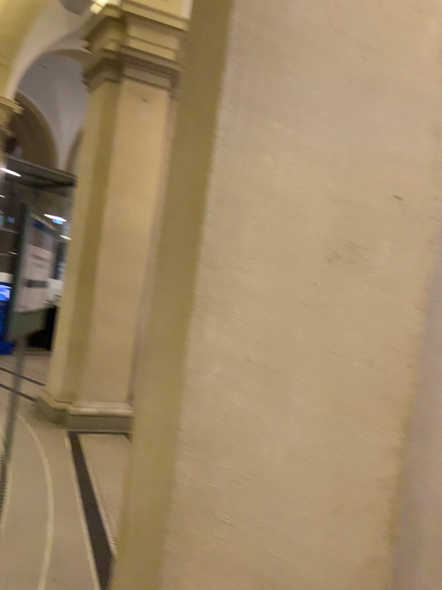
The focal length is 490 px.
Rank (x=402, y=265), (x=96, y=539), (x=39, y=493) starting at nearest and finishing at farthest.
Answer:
(x=402, y=265)
(x=96, y=539)
(x=39, y=493)

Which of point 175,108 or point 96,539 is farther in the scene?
point 96,539

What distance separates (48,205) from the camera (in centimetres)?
151

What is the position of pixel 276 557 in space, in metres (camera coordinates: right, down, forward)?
(0.13, 0.62, 1.15)

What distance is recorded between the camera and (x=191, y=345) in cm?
120

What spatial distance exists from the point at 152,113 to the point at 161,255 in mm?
447

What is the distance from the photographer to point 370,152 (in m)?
1.15

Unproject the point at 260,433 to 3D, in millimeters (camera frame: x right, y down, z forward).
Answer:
(91, 333, 1170)

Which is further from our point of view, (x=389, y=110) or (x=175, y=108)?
(x=175, y=108)

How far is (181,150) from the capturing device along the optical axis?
1.43 meters

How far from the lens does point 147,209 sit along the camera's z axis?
1.87 m

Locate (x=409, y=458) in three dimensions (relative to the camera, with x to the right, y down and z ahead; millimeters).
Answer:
(497, 437, 1300)

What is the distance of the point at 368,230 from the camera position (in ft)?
3.76

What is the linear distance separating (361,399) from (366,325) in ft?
0.56

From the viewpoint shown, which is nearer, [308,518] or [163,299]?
[308,518]

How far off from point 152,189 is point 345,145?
26.8 inches

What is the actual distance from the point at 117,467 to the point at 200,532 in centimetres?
332

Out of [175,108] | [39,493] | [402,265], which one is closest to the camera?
[402,265]

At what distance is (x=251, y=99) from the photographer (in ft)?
3.92

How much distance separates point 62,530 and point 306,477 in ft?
8.45

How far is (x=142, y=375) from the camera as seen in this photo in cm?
145

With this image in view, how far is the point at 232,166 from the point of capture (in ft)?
3.93

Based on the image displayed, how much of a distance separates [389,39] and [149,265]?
85cm
